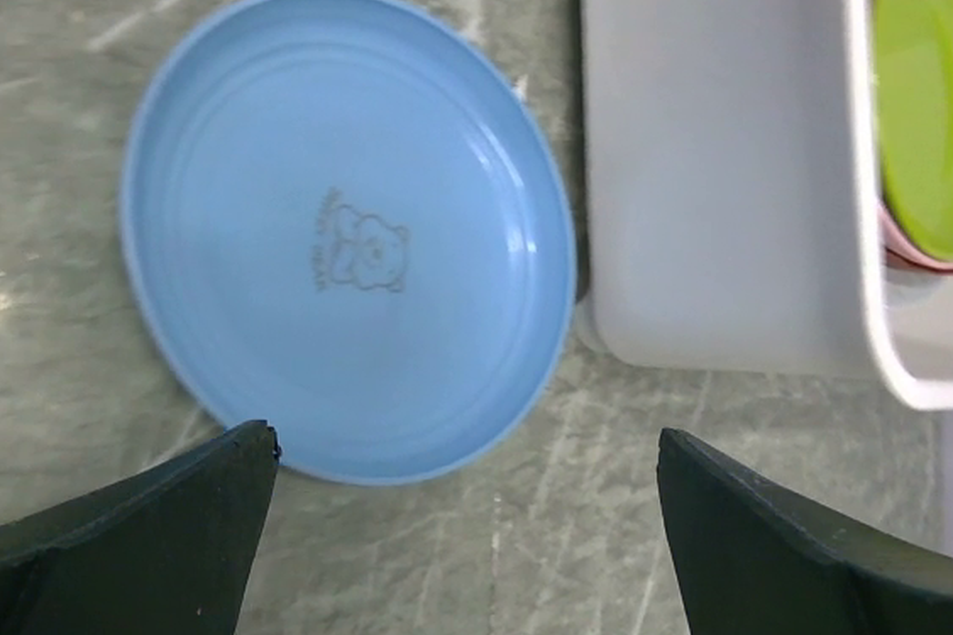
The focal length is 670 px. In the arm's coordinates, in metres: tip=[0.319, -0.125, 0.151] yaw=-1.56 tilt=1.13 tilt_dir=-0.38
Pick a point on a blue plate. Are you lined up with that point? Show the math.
Blue plate: at (349, 226)
Spot straight below the gripper: (255, 435)
Gap right in the image: about 0.035 m
Gap up in the image: about 0.090 m
Image right, in the arm's axes = (cos(yaw), sin(yaw)) = (cos(-1.56), sin(-1.56)) = (0.011, -1.000)
Image up, in the arm's axes = (-sin(yaw), cos(yaw)) = (1.000, 0.011)
Move = gap right * image right + gap up * image up = 0.035 * (0.011, -1.000) + 0.090 * (1.000, 0.011) = (0.090, -0.034) m
New position = tip + move = (0.319, -0.125) + (0.090, -0.034) = (0.409, -0.159) m
Length of the move = sqrt(0.090^2 + (-0.034)^2) = 0.096 m
Lined up (within 0.02 m)? 0.096 >= 0.02, so no
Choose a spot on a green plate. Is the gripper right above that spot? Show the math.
Green plate: at (943, 51)
Spot straight below the gripper: (255, 435)
Gap right in the image: about 0.274 m
Gap up in the image: about 0.190 m
Image right, in the arm's axes = (cos(yaw), sin(yaw)) = (cos(-1.56), sin(-1.56)) = (0.011, -1.000)
Image up, in the arm's axes = (-sin(yaw), cos(yaw)) = (1.000, 0.011)
Move = gap right * image right + gap up * image up = 0.274 * (0.011, -1.000) + 0.190 * (1.000, 0.011) = (0.193, -0.272) m
New position = tip + move = (0.319, -0.125) + (0.193, -0.272) = (0.512, -0.397) m
Length of the move = sqrt(0.193^2 + (-0.272)^2) = 0.334 m
Lined up (within 0.02 m)? 0.334 >= 0.02, so no
